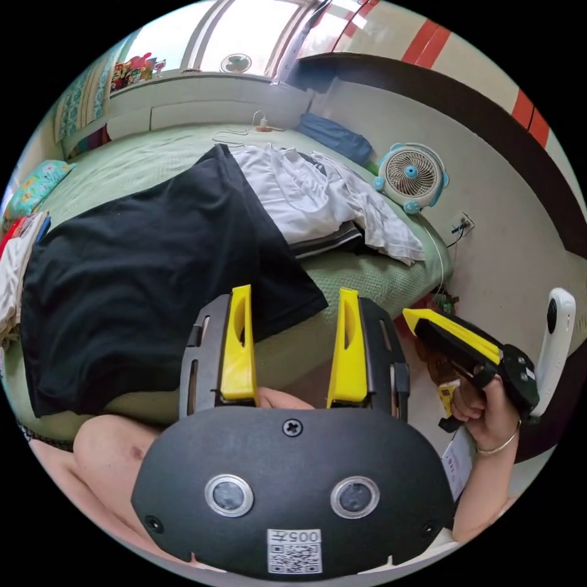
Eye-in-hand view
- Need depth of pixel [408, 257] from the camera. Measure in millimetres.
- 412 millimetres
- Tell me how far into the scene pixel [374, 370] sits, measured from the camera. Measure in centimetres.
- 7.1 centimetres
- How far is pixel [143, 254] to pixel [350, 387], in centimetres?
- 32.3 centimetres
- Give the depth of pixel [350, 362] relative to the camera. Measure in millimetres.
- 74 millimetres
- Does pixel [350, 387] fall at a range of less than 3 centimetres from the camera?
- No
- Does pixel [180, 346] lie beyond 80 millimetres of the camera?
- Yes
